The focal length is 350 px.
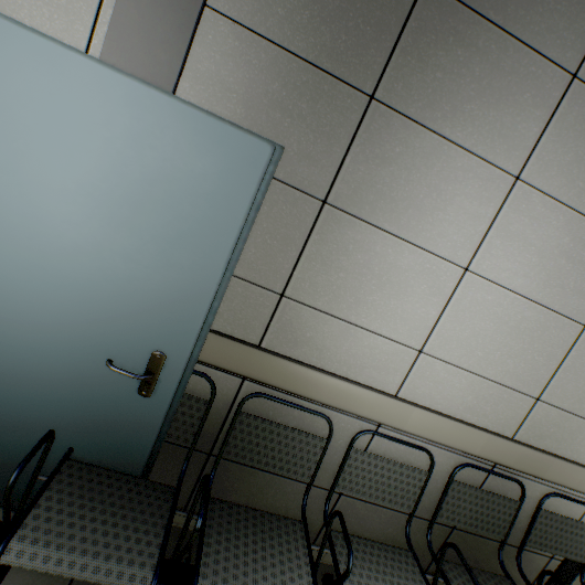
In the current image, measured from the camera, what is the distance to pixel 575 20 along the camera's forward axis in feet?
5.10

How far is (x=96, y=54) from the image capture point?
1388mm

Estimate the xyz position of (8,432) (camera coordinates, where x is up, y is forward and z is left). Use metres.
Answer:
(-0.63, 1.59, 1.29)

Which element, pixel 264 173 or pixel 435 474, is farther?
pixel 435 474

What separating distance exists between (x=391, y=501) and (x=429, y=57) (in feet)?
7.39

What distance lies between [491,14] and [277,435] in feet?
7.13

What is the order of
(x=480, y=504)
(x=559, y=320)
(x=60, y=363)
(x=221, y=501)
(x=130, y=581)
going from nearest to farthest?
(x=130, y=581), (x=60, y=363), (x=221, y=501), (x=559, y=320), (x=480, y=504)

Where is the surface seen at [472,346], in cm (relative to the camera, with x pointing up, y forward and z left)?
(-29, 193, -98)

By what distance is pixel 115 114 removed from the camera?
4.27 feet

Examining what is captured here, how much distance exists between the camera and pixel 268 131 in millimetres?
1534

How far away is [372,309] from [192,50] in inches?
55.2

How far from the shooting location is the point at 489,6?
59.1 inches

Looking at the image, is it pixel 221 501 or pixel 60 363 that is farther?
pixel 221 501

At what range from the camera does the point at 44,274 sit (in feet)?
4.69

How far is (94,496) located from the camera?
1464mm

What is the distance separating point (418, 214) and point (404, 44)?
0.72 metres

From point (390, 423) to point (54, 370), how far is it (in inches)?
65.8

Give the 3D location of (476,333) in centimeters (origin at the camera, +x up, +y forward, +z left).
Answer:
(-22, 192, -99)

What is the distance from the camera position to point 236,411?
1.80 meters

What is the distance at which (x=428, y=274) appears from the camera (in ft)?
5.89

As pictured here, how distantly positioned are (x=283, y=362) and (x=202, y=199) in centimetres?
88

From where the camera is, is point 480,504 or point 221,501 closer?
point 221,501

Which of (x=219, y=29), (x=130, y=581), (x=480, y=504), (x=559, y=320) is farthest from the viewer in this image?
(x=480, y=504)
